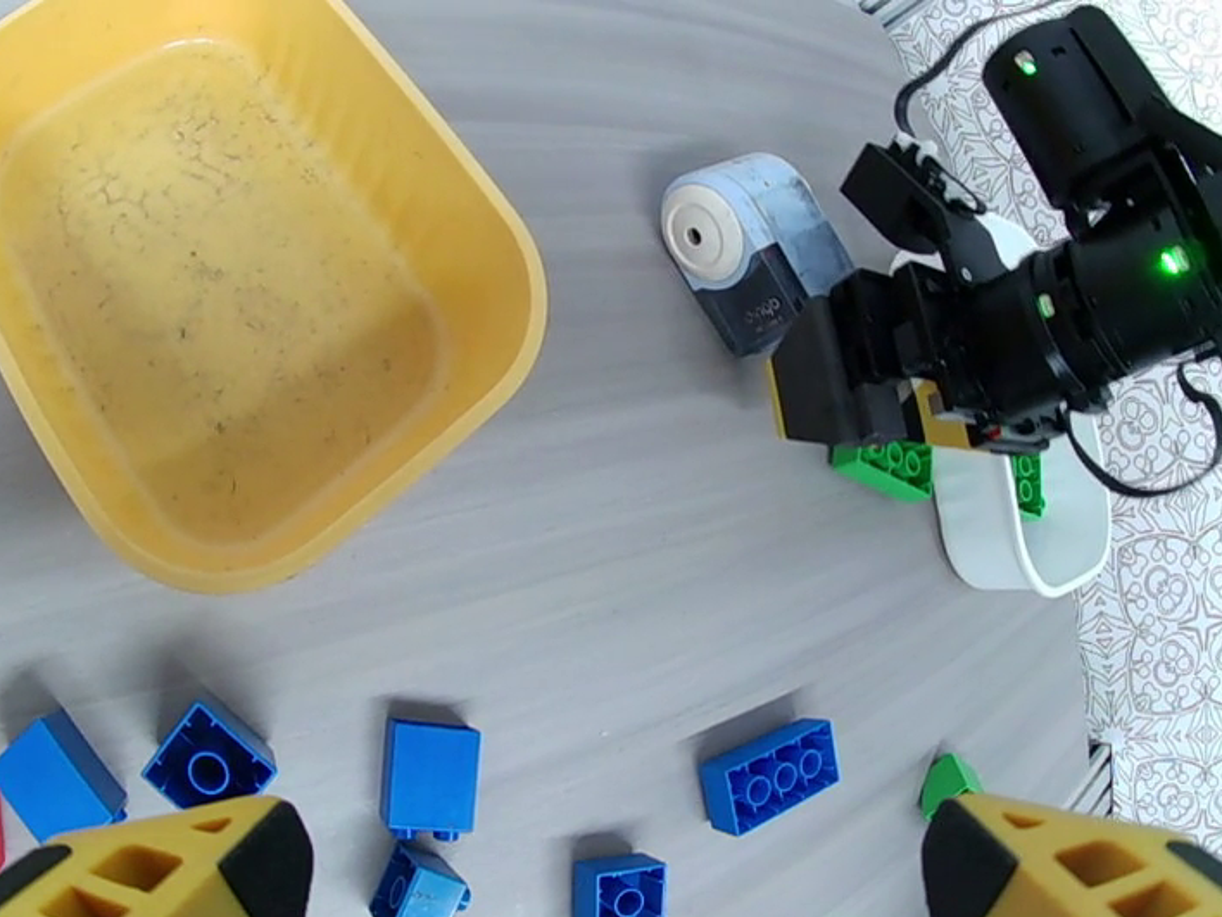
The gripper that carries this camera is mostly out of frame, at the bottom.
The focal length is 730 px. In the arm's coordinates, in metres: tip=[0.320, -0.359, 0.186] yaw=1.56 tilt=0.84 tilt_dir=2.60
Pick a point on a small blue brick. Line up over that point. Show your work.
Small blue brick: at (61, 790)
Going straight down, the gripper lands at: (357, 739)
Gap right in the picture: about -0.106 m
Gap up in the picture: about -0.022 m
Picture right, in the arm's axes = (cos(yaw), sin(yaw)) = (cos(1.56), sin(1.56)) = (0.011, 1.000)
Picture up, in the arm's axes = (-sin(yaw), cos(yaw)) = (-1.000, 0.011)
Move = gap right * picture right + gap up * picture up = -0.106 * (0.011, 1.000) + (-0.022) * (-1.000, 0.011) = (0.021, -0.106) m
Target = tip + move = (0.320, -0.359) + (0.021, -0.106) = (0.341, -0.465) m
Distance to move = sqrt(0.021^2 + (-0.106)^2) = 0.108 m
Lined up already (within 0.02 m)? 0.108 >= 0.02, so no
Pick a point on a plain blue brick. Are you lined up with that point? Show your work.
Plain blue brick: at (430, 760)
Going straight down, the gripper lands at: (357, 739)
Gap right in the picture: about 0.022 m
Gap up in the picture: about -0.006 m
Picture right, in the arm's axes = (cos(yaw), sin(yaw)) = (cos(1.56), sin(1.56)) = (0.011, 1.000)
Picture up, in the arm's axes = (-sin(yaw), cos(yaw)) = (-1.000, 0.011)
Move = gap right * picture right + gap up * picture up = 0.022 * (0.011, 1.000) + (-0.006) * (-1.000, 0.011) = (0.006, 0.022) m
Target = tip + move = (0.320, -0.359) + (0.006, 0.022) = (0.326, -0.337) m
Distance to move = sqrt(0.006^2 + 0.022^2) = 0.023 m
Lined up (within 0.02 m)? 0.023 >= 0.02, so no
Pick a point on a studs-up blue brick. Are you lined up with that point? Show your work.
Studs-up blue brick: at (755, 781)
Going straight down, the gripper lands at: (357, 739)
Gap right in the picture: about 0.166 m
Gap up in the picture: about -0.024 m
Picture right, in the arm's axes = (cos(yaw), sin(yaw)) = (cos(1.56), sin(1.56)) = (0.011, 1.000)
Picture up, in the arm's axes = (-sin(yaw), cos(yaw)) = (-1.000, 0.011)
Move = gap right * picture right + gap up * picture up = 0.166 * (0.011, 1.000) + (-0.024) * (-1.000, 0.011) = (0.026, 0.166) m
Target = tip + move = (0.320, -0.359) + (0.026, 0.166) = (0.346, -0.193) m
Distance to move = sqrt(0.026^2 + 0.166^2) = 0.168 m
Lined up (within 0.02 m)? 0.168 >= 0.02, so no
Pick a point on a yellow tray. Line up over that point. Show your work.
Yellow tray: at (252, 285)
Going straight down, the gripper lands at: (357, 739)
Gap right in the picture: about -0.056 m
Gap up in the picture: about 0.160 m
Picture right, in the arm's axes = (cos(yaw), sin(yaw)) = (cos(1.56), sin(1.56)) = (0.011, 1.000)
Picture up, in the arm's axes = (-sin(yaw), cos(yaw)) = (-1.000, 0.011)
Move = gap right * picture right + gap up * picture up = -0.056 * (0.011, 1.000) + 0.160 * (-1.000, 0.011) = (-0.161, -0.054) m
Target = tip + move = (0.320, -0.359) + (-0.161, -0.054) = (0.159, -0.413) m
Distance to move = sqrt((-0.161)^2 + (-0.054)^2) = 0.170 m
Lined up already (within 0.02 m)? 0.170 >= 0.02, so no
